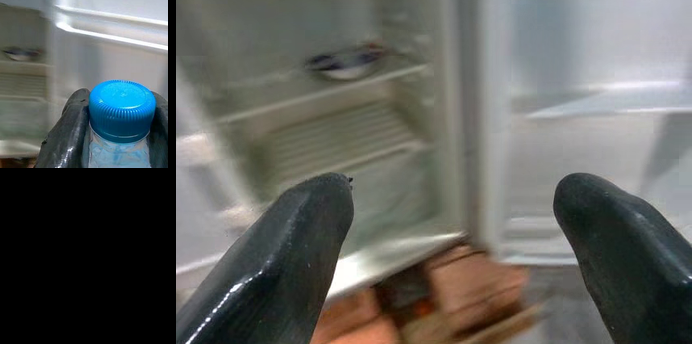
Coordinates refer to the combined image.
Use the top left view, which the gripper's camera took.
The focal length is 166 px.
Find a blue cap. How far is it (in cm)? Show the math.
Position in the image: (121, 105)
Endpoints: (89, 111), (154, 111)
Apparent span = 154 - 89 = 65 px
True span ≈ 2.8 cm
Depth = focal length × true span / apparent span = 166 × 2.8 / 65 = 7.2 cm
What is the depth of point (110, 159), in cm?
7.9
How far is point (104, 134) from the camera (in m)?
0.070
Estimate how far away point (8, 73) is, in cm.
91.0
